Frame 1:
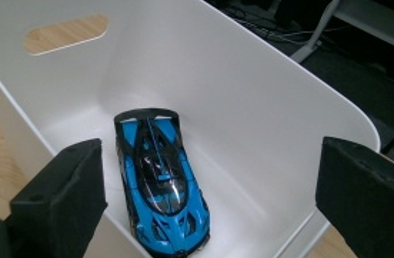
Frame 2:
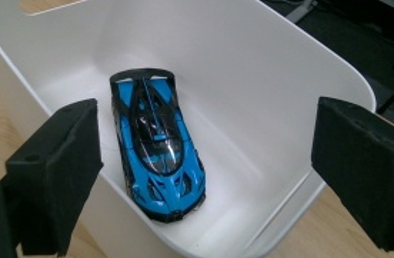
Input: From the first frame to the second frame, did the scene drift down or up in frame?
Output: up
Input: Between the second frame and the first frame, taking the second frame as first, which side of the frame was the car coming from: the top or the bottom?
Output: the top
